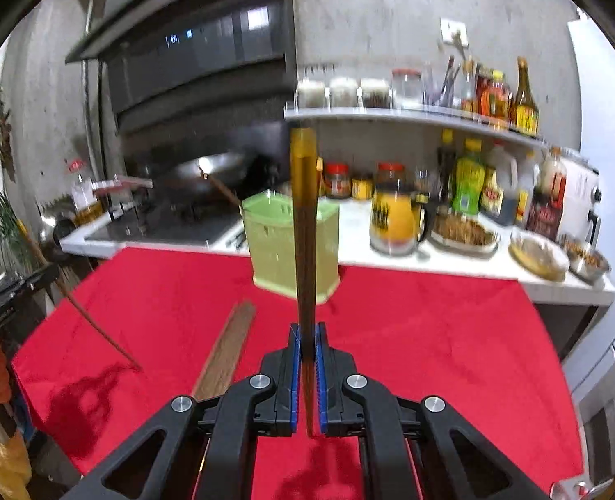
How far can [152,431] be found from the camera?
1.63 inches

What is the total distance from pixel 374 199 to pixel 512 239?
0.372 metres

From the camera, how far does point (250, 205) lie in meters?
0.394

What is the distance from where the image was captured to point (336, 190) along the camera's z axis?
778 mm

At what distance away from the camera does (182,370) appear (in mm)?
270

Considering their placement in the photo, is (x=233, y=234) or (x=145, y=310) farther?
(x=233, y=234)

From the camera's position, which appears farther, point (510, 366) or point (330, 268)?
point (330, 268)

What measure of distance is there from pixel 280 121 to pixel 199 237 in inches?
18.69

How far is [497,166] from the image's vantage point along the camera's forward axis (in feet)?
1.933

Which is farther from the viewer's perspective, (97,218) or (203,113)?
(97,218)

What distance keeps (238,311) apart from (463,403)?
0.334 meters

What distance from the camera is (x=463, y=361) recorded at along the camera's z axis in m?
0.256

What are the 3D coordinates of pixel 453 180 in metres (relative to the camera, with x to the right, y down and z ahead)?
(0.461, -0.229, 0.684)

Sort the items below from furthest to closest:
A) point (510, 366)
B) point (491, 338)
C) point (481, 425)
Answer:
point (491, 338) > point (510, 366) > point (481, 425)

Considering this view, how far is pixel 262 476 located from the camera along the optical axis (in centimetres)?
16.1

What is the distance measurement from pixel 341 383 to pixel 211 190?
0.671 m

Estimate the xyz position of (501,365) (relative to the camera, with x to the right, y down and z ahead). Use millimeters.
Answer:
(259, 146, 234)

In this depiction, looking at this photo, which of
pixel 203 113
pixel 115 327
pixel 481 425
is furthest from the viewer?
pixel 203 113

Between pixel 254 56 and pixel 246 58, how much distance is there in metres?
0.031

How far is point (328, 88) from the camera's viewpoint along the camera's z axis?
629mm

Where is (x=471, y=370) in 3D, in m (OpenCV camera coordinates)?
(0.206, 0.145, 0.241)

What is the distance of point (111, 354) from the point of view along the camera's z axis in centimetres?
28.2

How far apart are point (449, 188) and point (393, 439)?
0.815 m
